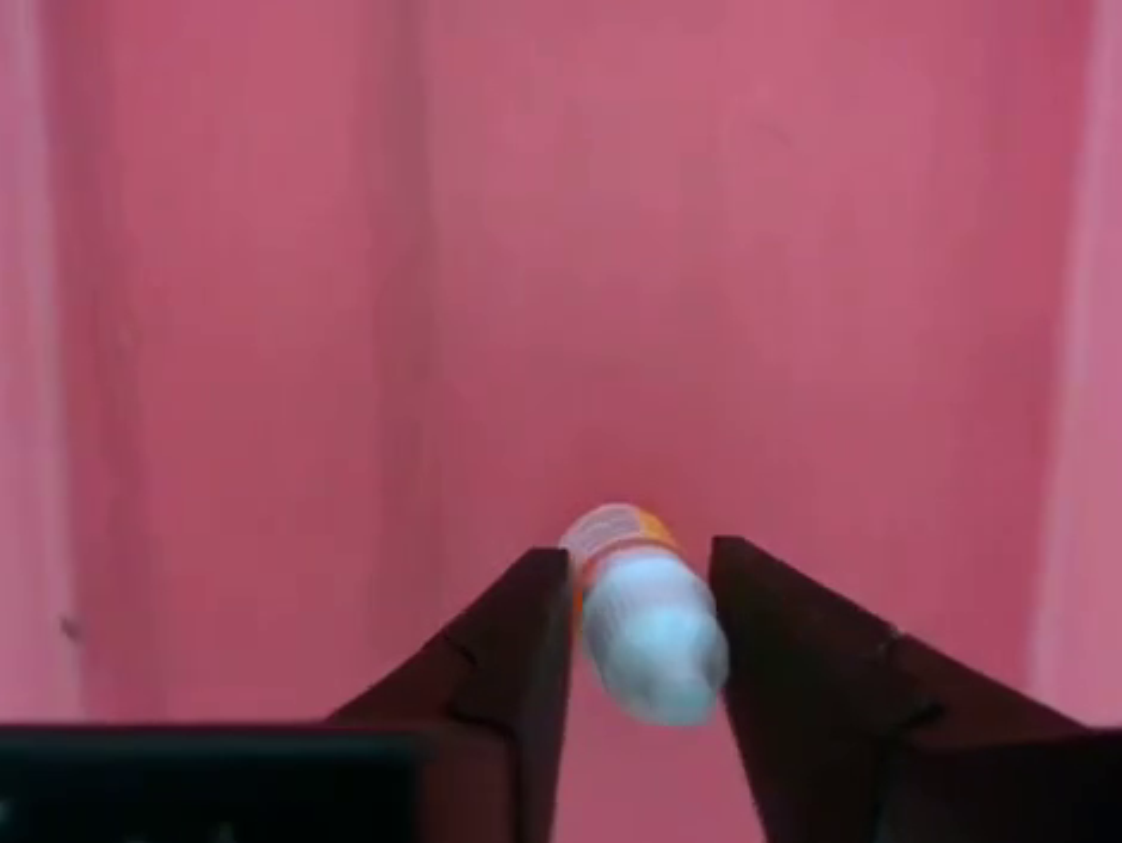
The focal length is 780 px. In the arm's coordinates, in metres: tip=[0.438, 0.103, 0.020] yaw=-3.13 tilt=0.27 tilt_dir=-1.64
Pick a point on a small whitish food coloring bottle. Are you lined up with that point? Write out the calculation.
Small whitish food coloring bottle: pixel (640, 607)
Spot straight below the gripper: (636, 563)
Gap right in the picture ≈ -0.002 m
Gap up in the picture ≈ 0.000 m
Picture right, in the arm's axes = (cos(yaw), sin(yaw)) = (cos(-3.13), sin(-3.13)) = (-1.000, -0.012)
Picture up, in the arm's axes = (-sin(yaw), cos(yaw)) = (0.012, -1.000)
Move = gap right × picture right + gap up × picture up = -0.002 × (-1.000, -0.012) + 0.000 × (0.012, -1.000) = (0.002, 0.000) m
Target = tip + move = (0.438, 0.103) + (0.002, 0.000) = (0.440, 0.103) m
Distance to move = √(0.002² + 0.000²) = 0.002 m
Lined up (within 0.02 m)? 0.002 < 0.02, so yes
